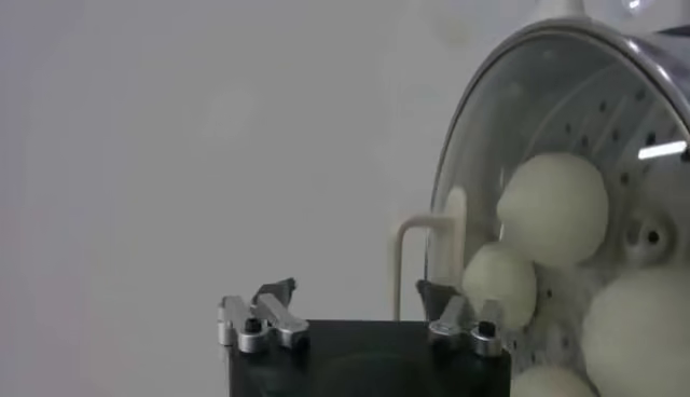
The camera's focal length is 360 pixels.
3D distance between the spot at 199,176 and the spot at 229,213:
7.0 centimeters
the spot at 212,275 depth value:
53.0 centimeters
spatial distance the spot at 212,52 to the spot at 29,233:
37.8 centimeters
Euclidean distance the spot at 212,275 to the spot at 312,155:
23.3 centimeters
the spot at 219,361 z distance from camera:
52.6 centimeters
